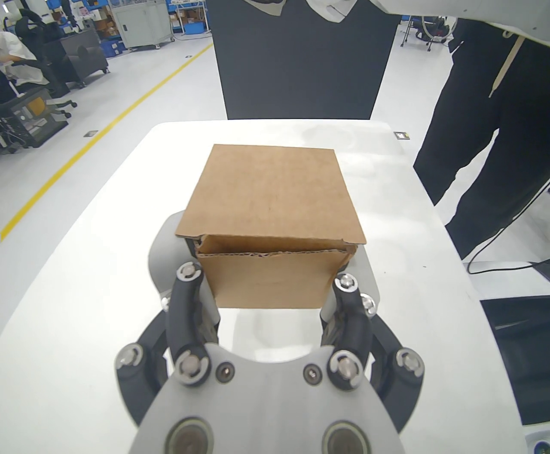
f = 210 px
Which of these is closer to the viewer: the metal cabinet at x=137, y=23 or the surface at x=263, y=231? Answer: The surface at x=263, y=231.
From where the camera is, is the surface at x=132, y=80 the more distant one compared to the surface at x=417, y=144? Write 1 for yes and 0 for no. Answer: 1
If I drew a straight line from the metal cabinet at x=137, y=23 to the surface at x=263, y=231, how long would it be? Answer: Approximately 6.26 m.
